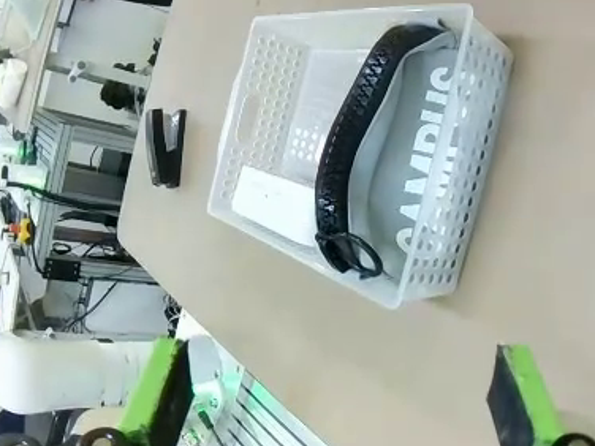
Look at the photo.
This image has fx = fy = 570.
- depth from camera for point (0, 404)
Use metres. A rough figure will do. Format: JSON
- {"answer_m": 0.70}
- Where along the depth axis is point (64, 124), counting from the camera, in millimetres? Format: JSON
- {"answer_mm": 2142}
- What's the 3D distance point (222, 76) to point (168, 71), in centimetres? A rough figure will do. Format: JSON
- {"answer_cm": 20}
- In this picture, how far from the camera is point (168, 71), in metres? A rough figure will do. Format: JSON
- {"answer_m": 0.91}
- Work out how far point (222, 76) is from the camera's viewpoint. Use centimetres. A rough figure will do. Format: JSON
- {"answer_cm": 76}
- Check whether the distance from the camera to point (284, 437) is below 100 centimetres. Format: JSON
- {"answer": true}
